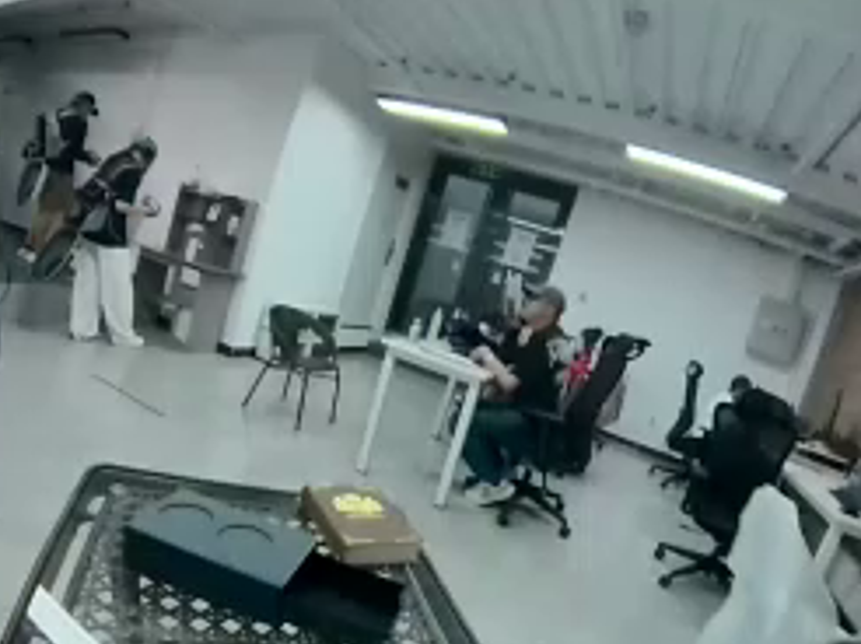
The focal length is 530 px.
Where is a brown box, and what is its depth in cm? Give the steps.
Location: (355, 523)
Edges: (313, 526), (411, 526)
Apparent span = 411 - 313 = 98 px
Actual span ≈ 17.3 cm
Distance from the camera = focal length · actual span / apparent span = 530 · 17.3 / 98 = 93.6 cm
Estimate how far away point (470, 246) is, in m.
5.029
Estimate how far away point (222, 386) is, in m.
3.448
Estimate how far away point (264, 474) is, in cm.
245.6
